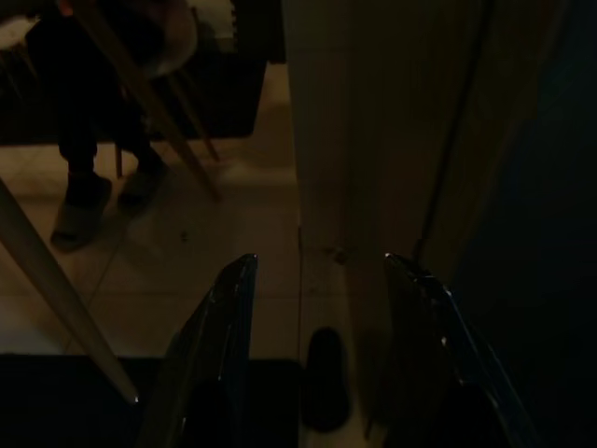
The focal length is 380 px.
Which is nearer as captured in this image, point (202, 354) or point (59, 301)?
point (202, 354)

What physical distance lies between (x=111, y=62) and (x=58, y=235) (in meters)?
0.489

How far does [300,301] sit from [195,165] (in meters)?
0.460

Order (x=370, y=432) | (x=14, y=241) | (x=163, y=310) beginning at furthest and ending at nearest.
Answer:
(x=163, y=310), (x=370, y=432), (x=14, y=241)

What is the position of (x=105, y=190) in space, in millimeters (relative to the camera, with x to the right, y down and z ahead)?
(-534, -88, 1033)

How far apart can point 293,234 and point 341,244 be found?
131mm

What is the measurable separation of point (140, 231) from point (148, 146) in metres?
0.299

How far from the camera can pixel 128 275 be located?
88.4 cm

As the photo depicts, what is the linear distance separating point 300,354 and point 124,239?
0.546 meters

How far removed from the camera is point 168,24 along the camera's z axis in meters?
1.008

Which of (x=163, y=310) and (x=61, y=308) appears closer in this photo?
(x=61, y=308)

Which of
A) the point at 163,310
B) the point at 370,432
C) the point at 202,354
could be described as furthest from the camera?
the point at 163,310

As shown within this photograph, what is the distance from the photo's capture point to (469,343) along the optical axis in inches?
2.85

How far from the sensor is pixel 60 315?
0.538 meters

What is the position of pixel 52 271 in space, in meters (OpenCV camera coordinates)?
(-0.340, 0.066, 0.517)

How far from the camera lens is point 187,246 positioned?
0.939 meters

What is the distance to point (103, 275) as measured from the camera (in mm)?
888

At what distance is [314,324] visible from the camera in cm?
78.9

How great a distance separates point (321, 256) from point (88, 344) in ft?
1.670

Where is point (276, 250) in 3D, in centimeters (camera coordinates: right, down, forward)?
(-6.1, 6.6, 92.3)

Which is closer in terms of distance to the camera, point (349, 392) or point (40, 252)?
point (40, 252)

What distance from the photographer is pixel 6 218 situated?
0.457 m

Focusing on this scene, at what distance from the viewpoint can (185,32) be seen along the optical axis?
100.3 centimetres
